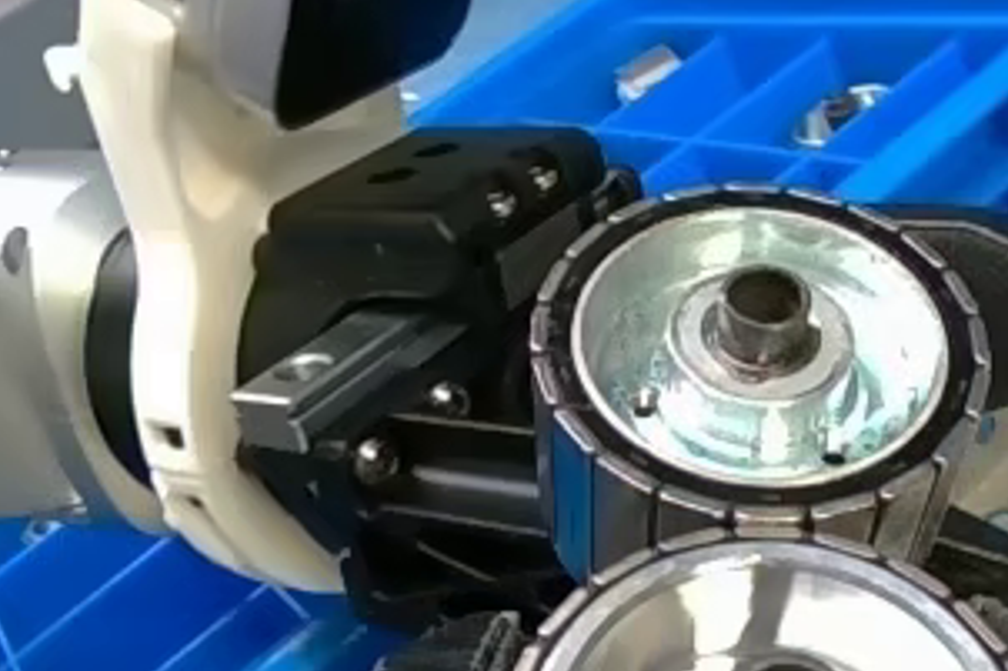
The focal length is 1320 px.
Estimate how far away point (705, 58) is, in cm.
43.3
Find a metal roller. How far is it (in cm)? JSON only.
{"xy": [759, 358], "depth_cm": 11.1}
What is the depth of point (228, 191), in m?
0.16
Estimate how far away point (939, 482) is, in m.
0.11
